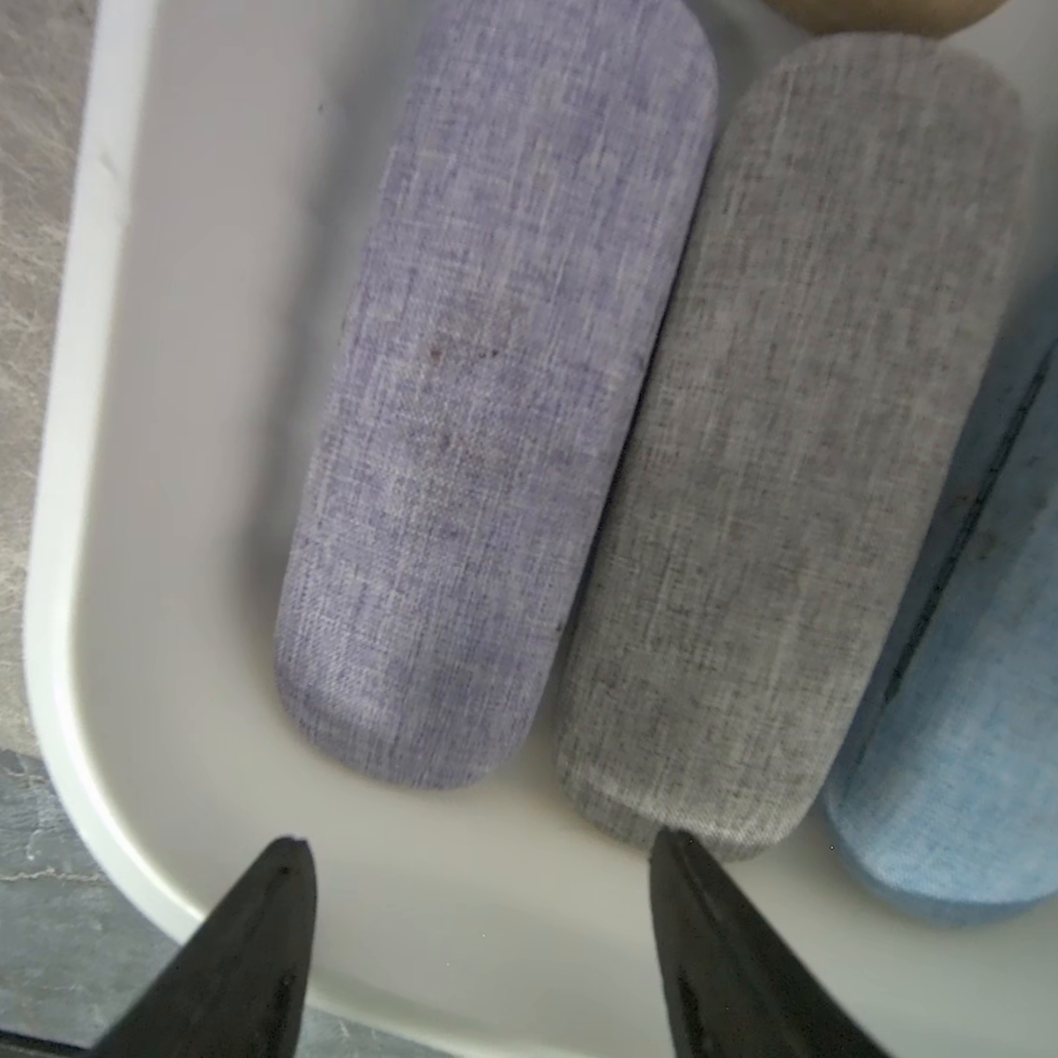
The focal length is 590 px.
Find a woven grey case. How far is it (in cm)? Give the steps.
Pixel: (837, 302)
Edges: (642, 399), (939, 488)
Apparent size = √((939 - 642)² + (488 - 399)²) = 310 px
Actual size ≈ 5.7 cm
Depth = focal length · actual size / apparent size = 590 · 5.7 / 310 = 10.8 cm
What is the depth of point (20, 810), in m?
0.17
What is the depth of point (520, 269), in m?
0.11
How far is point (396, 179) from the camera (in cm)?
11.0
